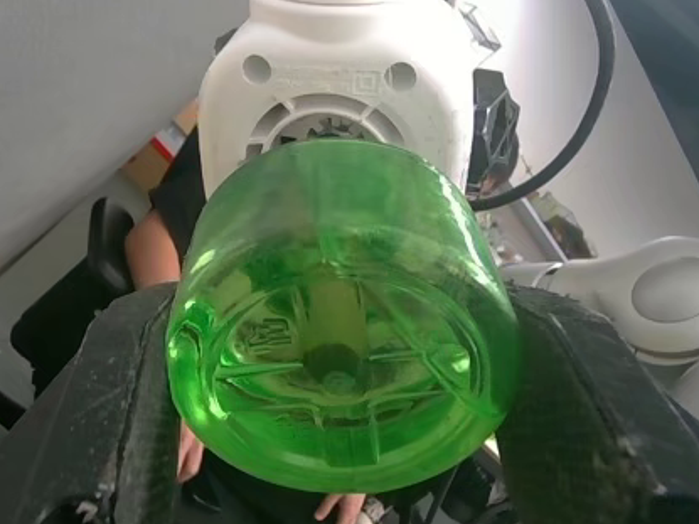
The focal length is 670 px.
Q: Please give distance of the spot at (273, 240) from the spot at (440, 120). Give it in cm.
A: 5cm
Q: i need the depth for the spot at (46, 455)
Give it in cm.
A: 6cm
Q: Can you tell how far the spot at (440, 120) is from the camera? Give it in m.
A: 0.12m
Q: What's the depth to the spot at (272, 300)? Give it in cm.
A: 8cm
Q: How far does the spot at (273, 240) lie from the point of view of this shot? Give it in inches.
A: 3in
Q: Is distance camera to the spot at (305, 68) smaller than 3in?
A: No
